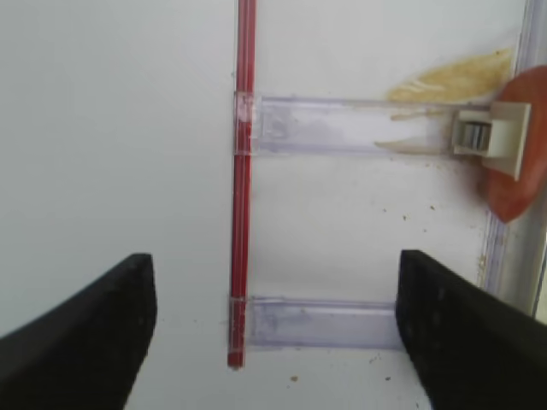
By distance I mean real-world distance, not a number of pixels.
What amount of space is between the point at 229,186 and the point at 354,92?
9.7 centimetres

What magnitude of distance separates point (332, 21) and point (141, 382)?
0.275m

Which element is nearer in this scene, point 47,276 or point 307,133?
point 307,133

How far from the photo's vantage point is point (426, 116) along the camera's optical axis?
259 millimetres

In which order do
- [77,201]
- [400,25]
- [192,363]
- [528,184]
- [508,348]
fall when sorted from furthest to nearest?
[192,363], [77,201], [400,25], [528,184], [508,348]

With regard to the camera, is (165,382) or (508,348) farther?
(165,382)

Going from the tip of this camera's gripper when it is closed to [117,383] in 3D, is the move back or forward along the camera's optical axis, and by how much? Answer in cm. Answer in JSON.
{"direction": "back", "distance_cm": 2.6}

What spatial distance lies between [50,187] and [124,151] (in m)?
0.053

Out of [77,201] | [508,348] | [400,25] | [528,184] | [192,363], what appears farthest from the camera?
[192,363]

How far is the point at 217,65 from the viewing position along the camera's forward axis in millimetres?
251

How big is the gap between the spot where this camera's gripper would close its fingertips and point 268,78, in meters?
0.162

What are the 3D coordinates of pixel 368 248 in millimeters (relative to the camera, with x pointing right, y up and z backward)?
(63, -42, -278)

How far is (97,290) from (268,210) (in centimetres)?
18.3

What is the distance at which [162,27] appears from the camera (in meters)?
0.247

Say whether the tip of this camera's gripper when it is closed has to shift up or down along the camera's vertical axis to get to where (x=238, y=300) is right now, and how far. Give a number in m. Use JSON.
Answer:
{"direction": "down", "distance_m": 0.051}

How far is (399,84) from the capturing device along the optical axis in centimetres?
25.5

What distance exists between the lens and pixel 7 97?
25.5 centimetres

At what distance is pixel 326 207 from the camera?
272mm

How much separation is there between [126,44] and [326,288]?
19.9 centimetres

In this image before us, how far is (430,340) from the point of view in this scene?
0.099m

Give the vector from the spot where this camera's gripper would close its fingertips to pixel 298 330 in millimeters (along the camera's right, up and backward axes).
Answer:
(16, -73, -171)

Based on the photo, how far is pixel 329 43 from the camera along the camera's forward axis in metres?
0.249

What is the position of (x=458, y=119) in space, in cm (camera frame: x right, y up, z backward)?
(11.0, 3.9, -25.1)

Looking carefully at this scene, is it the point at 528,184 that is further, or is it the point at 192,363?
the point at 192,363

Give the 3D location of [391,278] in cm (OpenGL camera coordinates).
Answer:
(7.9, -6.3, -28.3)

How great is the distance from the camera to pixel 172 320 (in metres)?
0.290

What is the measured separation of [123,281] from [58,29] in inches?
8.17
